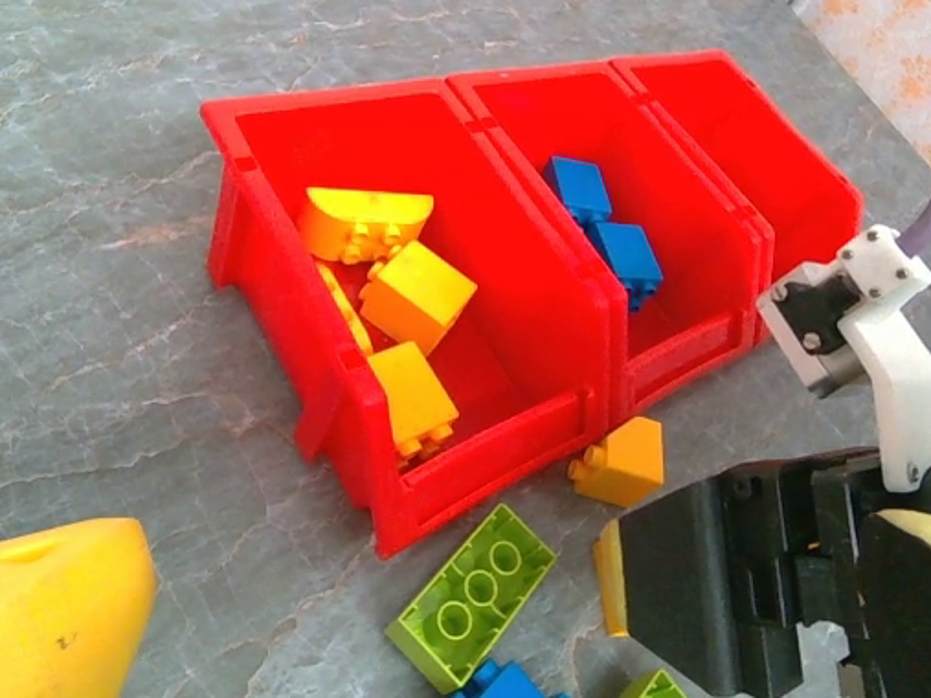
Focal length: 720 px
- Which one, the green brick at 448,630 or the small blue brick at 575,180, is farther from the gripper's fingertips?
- the small blue brick
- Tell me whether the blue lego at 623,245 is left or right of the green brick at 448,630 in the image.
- right
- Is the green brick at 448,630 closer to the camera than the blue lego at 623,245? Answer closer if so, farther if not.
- closer
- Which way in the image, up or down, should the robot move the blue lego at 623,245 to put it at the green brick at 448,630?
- down
